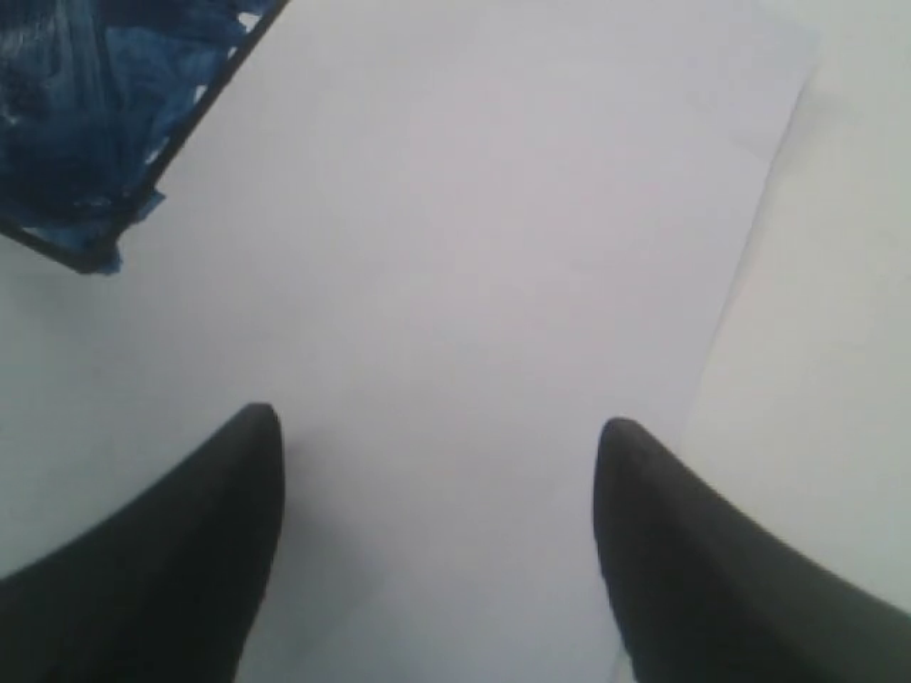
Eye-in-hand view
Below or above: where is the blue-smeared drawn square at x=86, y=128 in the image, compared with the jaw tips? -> In the image, the blue-smeared drawn square at x=86, y=128 is above the jaw tips.
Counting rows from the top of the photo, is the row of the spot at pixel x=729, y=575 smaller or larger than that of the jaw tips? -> The row number is larger for the spot at pixel x=729, y=575.
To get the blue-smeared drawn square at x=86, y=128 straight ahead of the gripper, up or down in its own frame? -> For pointing at the blue-smeared drawn square at x=86, y=128, the required vertical shift in the tool frame is up.
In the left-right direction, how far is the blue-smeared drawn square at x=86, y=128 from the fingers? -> For the blue-smeared drawn square at x=86, y=128: 2.9 inches left.
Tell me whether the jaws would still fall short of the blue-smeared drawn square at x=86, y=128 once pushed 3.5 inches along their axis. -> no
